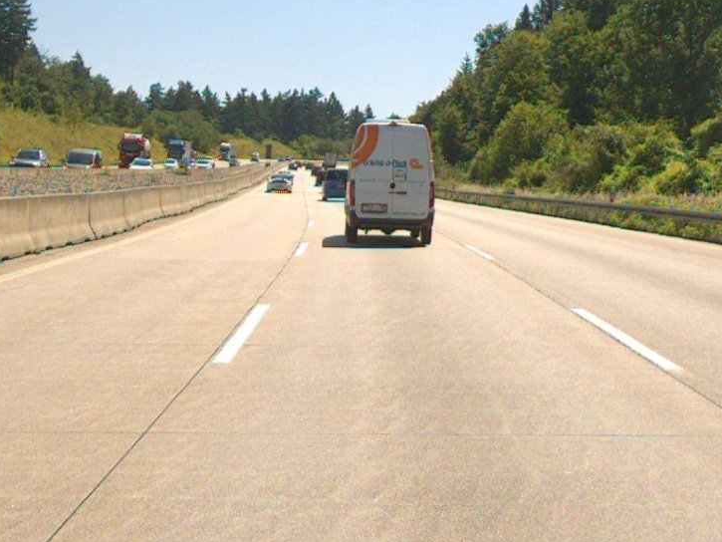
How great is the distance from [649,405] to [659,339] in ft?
15.4

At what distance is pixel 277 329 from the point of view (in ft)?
53.5

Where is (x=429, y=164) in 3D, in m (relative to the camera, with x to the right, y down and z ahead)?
(1.49, -2.17, 34.51)

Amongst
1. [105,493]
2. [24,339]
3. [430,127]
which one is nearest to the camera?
[105,493]

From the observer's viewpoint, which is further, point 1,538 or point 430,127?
point 430,127

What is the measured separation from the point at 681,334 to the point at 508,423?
247 inches

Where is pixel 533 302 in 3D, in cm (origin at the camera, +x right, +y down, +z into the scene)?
(217, 37, 2014)

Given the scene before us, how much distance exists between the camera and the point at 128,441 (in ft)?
30.9

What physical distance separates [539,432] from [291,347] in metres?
5.14

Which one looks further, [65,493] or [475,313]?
[475,313]

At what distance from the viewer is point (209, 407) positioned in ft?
35.6

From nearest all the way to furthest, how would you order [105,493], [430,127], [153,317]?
[105,493] → [153,317] → [430,127]

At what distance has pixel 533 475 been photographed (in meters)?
8.48

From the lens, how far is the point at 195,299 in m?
20.1

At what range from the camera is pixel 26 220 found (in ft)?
100.0

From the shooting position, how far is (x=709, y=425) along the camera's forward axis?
33.1 ft

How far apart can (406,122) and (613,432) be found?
94.2ft

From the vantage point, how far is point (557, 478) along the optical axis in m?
8.39

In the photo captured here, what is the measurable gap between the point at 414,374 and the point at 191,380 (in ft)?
5.83

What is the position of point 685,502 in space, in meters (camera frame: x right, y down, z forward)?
(1.57, 1.06, 7.76)

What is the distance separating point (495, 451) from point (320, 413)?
1657 mm

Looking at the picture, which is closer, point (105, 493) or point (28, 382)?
point (105, 493)

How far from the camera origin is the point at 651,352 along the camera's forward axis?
1446 cm
